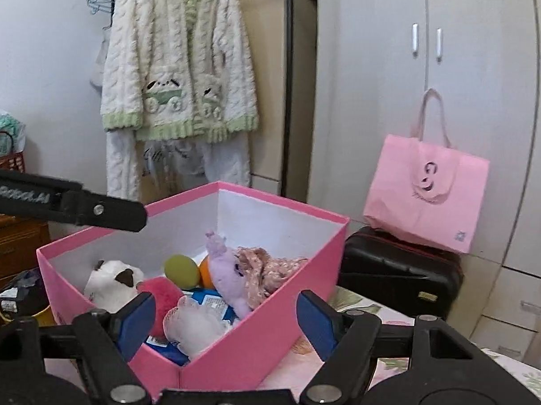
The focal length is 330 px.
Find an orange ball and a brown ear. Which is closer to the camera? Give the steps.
Orange ball: pixel (206, 280), depth ≈ 39.1 cm
Brown ear: pixel (124, 278), depth ≈ 31.9 cm
Depths: 31.9 < 39.1
Closer to the camera: brown ear
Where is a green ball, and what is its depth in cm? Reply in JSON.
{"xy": [181, 270], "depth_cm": 39.1}
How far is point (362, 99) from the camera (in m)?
0.892
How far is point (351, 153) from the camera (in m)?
0.971
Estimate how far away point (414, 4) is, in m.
0.680
